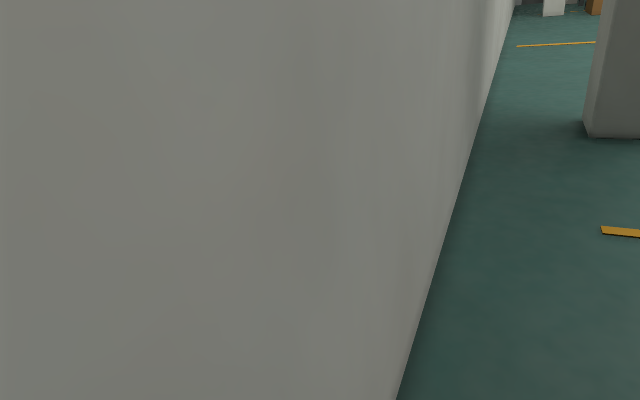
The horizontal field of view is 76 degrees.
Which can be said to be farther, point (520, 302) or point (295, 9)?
point (520, 302)

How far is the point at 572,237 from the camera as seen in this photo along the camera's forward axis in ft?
2.757

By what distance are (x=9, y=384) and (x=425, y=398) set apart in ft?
1.796

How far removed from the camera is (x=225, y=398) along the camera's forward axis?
0.604 feet

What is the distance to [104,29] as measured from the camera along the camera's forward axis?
113 mm

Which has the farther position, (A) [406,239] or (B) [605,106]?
(B) [605,106]

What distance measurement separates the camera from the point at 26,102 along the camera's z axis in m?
0.097

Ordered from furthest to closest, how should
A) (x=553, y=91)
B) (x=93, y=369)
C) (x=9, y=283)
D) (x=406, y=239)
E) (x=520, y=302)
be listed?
(x=553, y=91) → (x=520, y=302) → (x=406, y=239) → (x=93, y=369) → (x=9, y=283)

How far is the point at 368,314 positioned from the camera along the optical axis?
0.388 metres

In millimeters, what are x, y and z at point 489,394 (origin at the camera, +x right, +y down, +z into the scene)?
(227, 260, 545)

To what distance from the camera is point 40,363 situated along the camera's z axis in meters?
0.106

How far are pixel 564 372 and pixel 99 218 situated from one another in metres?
0.642

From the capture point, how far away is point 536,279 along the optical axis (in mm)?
738

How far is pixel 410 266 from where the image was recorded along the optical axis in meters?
0.559

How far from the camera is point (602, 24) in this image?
1.270 m

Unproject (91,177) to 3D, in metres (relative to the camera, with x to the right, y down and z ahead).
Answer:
(-0.064, -0.006, 0.114)

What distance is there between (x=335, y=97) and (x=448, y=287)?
0.574 m

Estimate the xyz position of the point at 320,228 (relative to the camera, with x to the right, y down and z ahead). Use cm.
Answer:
(0.0, 1.8, 26.4)

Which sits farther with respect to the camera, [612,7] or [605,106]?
[605,106]

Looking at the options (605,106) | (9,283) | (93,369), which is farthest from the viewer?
(605,106)

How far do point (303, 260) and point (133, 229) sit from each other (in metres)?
0.129

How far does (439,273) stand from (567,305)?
213 mm

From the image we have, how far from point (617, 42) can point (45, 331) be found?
1.486m
